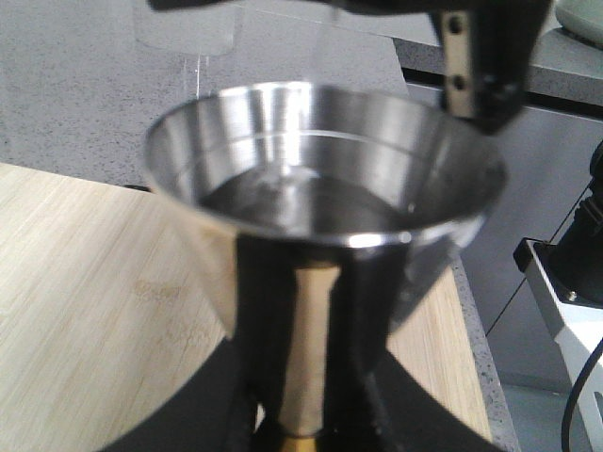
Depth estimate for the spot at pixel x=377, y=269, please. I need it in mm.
57
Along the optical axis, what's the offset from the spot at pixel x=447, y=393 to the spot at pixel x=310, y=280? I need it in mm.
-141
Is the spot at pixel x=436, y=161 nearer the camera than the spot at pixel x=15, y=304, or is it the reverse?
spot at pixel x=436, y=161
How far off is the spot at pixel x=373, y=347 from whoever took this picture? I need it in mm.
70
